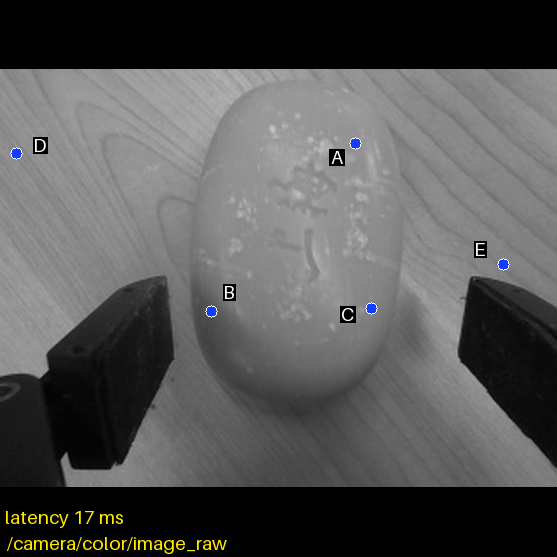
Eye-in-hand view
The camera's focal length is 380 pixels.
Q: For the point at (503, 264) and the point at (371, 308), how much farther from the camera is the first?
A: 0.9 inches behind.
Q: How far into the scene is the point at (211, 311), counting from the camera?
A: It's 3.8 inches away.
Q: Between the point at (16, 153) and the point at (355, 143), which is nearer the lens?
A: I'd say the point at (355, 143).
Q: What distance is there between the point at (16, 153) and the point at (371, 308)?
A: About 5.0 inches, straight-line.
